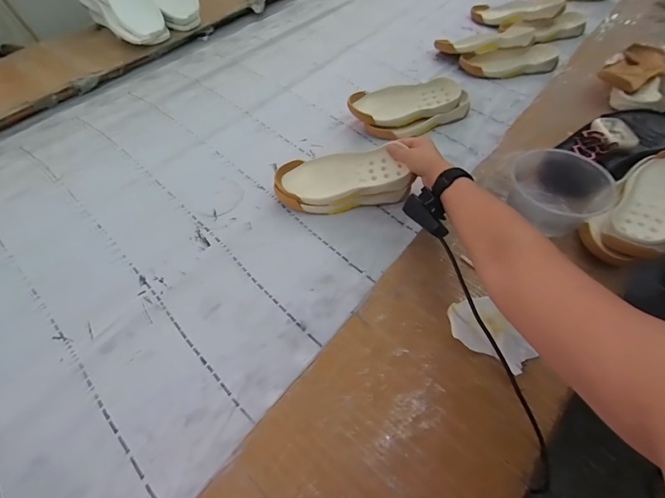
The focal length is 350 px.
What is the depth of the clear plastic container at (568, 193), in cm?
53.9
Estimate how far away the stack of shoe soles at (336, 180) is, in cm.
60.2
